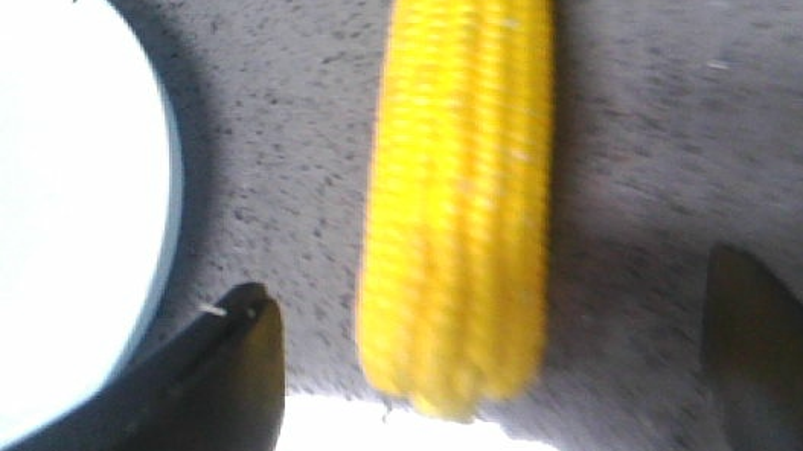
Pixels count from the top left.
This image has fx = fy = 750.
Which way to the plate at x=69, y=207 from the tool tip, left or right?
Left, as far as I can tell.

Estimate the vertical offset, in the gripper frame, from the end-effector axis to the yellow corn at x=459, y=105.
0.4 inches up relative to the gripper axis.

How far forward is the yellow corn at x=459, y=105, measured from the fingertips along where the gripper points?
Around 3.2 inches forward.

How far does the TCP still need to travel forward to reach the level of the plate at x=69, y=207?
5.2 inches along the approach axis.

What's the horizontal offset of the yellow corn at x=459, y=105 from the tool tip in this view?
About 0.4 inches left, I think.

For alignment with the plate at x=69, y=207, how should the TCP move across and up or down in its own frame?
Move 5.7 inches left and 1.8 inches down.

